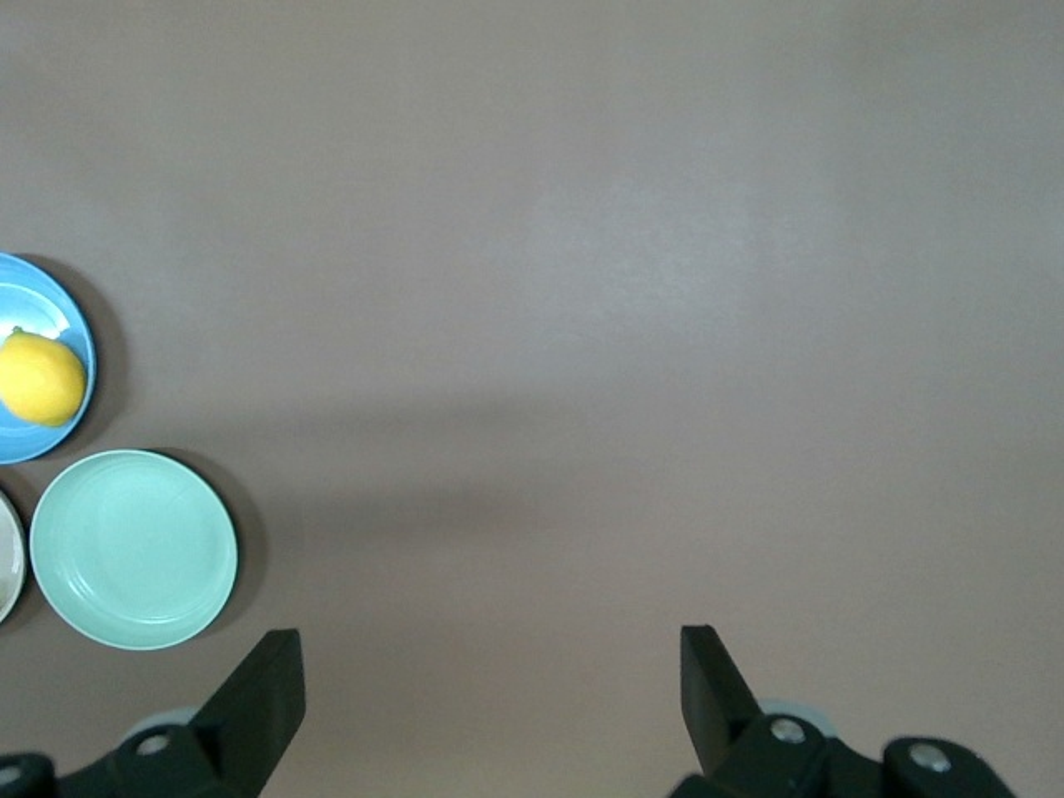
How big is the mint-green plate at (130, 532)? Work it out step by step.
Actual size ≈ 19.5 cm
Edges: (30, 550), (236, 550)
Apparent size = 236 - 30 = 206 px
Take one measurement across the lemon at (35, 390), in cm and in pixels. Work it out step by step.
Actual size ≈ 7.2 cm
Edges: (26, 419), (52, 342)
Apparent size = sqrt((52 - 26)^2 + (419 - 342)^2) = 81 px
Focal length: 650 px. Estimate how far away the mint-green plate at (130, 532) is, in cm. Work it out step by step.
Depth = focal length * actual size / apparent size = 650 * 19.5 / 206 = 61.5 cm
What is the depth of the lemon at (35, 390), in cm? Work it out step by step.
Depth = focal length * actual size / apparent size = 650 * 7.2 / 81 = 57.8 cm
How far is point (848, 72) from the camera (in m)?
0.563
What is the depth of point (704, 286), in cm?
58.9
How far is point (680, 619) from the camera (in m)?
0.627
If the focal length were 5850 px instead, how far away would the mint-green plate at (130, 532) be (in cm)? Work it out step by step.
Depth = focal length * actual size / apparent size = 5850 * 19.5 / 206 = 553.8 cm
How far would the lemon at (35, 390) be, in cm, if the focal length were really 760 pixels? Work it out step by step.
Depth = focal length * actual size / apparent size = 760 * 7.2 / 81 = 67.6 cm
